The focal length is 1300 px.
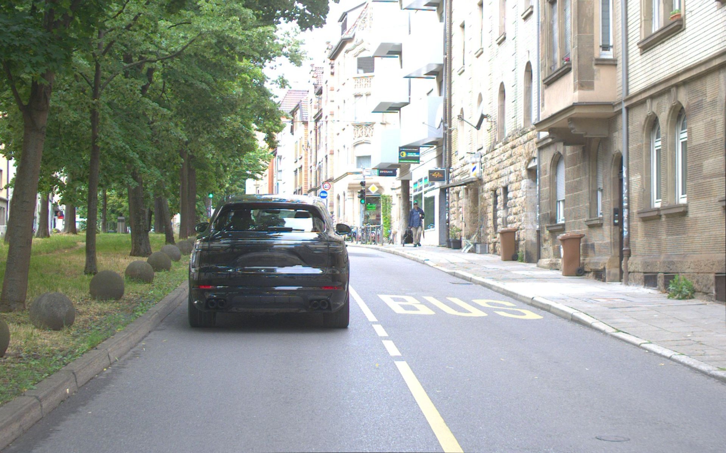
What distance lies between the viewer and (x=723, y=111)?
2030 centimetres

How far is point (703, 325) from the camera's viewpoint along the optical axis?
16.9 meters

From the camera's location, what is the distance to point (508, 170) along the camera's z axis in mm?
40447

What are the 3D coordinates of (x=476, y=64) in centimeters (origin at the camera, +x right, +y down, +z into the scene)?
(422, -571, 4721)

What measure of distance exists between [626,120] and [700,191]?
16.4ft

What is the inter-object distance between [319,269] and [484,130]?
3142 centimetres

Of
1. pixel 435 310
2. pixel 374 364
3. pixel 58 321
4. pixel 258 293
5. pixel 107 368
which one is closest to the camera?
pixel 107 368

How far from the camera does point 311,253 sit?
14.8 metres

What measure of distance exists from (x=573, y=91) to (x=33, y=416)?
20.2m

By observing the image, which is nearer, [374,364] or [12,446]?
[12,446]

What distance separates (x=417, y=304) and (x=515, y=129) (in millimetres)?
20681

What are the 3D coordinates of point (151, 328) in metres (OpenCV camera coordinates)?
(-2.36, 1.19, 14.63)

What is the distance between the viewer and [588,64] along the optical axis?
25.8 metres

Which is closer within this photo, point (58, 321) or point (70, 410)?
point (70, 410)

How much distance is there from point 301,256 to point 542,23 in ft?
74.1

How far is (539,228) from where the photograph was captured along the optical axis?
118 ft

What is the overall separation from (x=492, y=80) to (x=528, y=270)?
46.8ft

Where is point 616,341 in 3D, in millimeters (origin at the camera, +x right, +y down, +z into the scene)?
(3143, 1467, 15933)

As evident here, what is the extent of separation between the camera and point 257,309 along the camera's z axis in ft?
48.8

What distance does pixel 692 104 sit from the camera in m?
21.9

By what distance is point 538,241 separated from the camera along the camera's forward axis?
36002mm

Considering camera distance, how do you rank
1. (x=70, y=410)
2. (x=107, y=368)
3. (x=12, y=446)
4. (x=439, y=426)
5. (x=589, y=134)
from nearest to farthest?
(x=12, y=446) < (x=439, y=426) < (x=70, y=410) < (x=107, y=368) < (x=589, y=134)

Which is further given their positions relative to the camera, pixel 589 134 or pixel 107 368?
pixel 589 134
